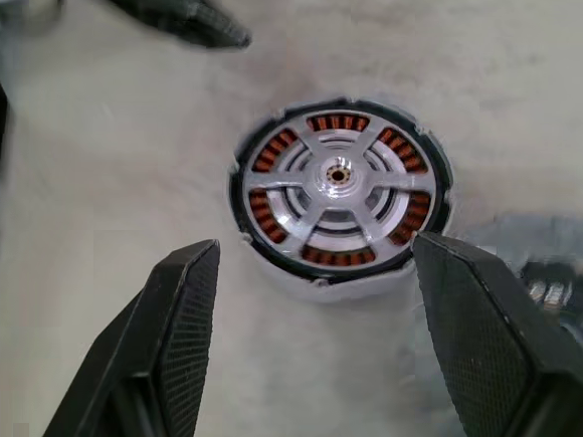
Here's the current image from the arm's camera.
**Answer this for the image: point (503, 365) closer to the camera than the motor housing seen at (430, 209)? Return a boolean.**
true

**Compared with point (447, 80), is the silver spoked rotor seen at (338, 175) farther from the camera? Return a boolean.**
false

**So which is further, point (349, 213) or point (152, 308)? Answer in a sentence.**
Looking at point (349, 213) and point (152, 308), the one further back is point (349, 213).

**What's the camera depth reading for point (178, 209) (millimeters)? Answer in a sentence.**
Looking through the camera, point (178, 209) is about 201 mm away.

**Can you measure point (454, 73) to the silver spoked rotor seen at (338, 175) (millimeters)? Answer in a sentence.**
Taking depth into account, point (454, 73) and the silver spoked rotor seen at (338, 175) are 116 mm apart.

